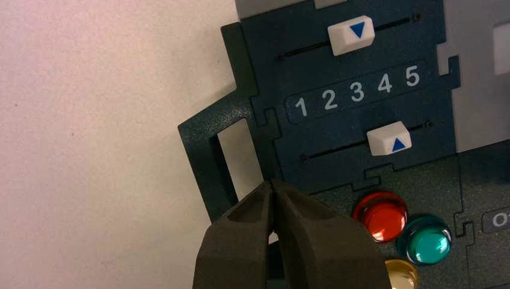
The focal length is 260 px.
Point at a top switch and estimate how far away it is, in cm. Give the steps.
Position in the image: (351, 33)
Edges: (347, 20), (356, 49)
Size in the image = sqrt((356 - 347)**2 + (49 - 20)**2) = 30 px
True size ~ 1.4 cm
Distance = focal length * true size / size in the image = 260 * 1.4 / 30 = 12.1 cm
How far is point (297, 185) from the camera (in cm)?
14.9
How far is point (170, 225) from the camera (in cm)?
25.1
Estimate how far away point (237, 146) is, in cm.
23.0
